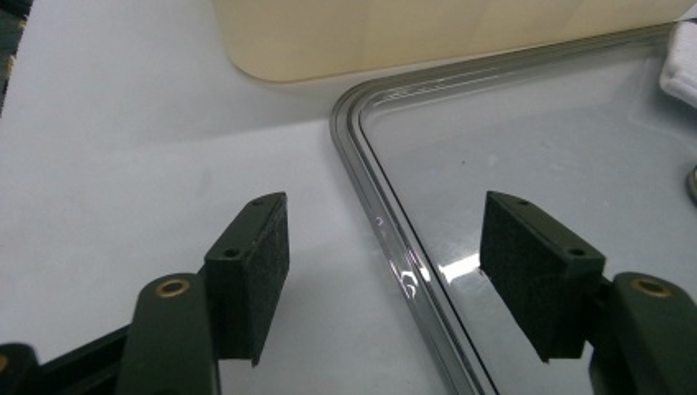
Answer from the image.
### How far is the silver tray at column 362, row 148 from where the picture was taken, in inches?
5.8 in or so.

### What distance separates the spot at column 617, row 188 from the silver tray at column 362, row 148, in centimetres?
Just about 10.8 cm.

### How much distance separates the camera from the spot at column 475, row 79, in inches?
It's about 7.0 in away.

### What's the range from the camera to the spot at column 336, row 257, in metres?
That's 0.122 m.

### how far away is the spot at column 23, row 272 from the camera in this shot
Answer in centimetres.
It's 11.0 cm away.

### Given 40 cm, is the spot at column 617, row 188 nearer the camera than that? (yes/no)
yes

